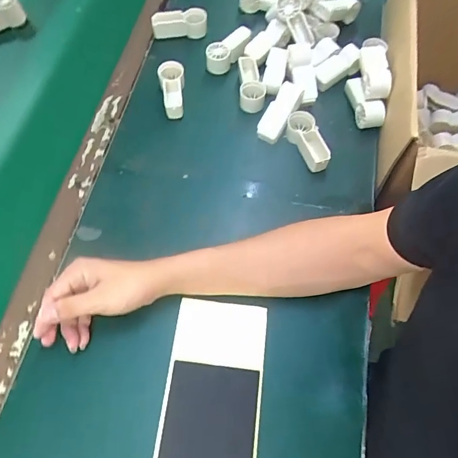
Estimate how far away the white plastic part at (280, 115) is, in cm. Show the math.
Opposite edges: (297, 84), (262, 140)
Actual size ≈ 9.5 cm
Size in the image = √((297 − 262)² + (140 − 84)²) = 66 px
Focal length ≈ 410 px
Distance = focal length × actual size ÷ size in the image = 410 × 9.5 ÷ 66 = 59.0 cm
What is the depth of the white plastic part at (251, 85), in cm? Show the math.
Opposite edges: (250, 57), (253, 113)
Actual size ≈ 8.9 cm
Size in the image = √((253 − 250)² + (113 − 57)²) = 56 px
Distance = focal length × actual size ÷ size in the image = 410 × 8.9 ÷ 56 = 65.2 cm
